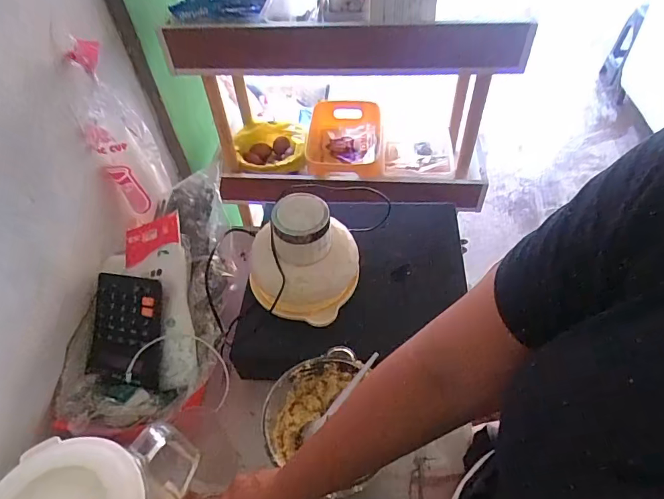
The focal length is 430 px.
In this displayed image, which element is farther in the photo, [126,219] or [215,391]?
[126,219]

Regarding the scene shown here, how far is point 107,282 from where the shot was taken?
26.89 inches

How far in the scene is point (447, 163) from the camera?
95.0 cm

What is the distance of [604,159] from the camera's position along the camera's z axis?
2.268m

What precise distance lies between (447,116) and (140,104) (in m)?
0.718

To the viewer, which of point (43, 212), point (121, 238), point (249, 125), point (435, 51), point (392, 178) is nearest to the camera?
point (43, 212)

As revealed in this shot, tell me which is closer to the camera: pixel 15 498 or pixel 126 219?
pixel 15 498

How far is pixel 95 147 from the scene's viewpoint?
67.4 cm

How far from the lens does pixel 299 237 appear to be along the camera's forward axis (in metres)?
0.619

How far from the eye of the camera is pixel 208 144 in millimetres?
966

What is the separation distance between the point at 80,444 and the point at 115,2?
0.671 meters

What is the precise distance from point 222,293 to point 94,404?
0.228 metres

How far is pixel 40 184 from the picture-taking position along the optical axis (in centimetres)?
57.5

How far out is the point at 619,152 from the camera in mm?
2336

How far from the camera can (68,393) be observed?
0.615 m

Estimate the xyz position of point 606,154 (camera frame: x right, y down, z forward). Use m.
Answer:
(1.479, -0.510, 2.313)

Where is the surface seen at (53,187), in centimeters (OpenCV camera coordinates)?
(-38.4, -8.6, 59.9)

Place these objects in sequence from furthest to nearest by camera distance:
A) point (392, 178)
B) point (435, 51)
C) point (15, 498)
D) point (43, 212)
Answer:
point (392, 178) → point (435, 51) → point (43, 212) → point (15, 498)

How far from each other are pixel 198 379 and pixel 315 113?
2.368ft

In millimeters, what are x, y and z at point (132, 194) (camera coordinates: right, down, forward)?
(-348, -96, 755)

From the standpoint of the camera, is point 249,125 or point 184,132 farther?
point 249,125

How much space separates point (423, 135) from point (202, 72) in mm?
594

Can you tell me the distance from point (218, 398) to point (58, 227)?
32.9cm
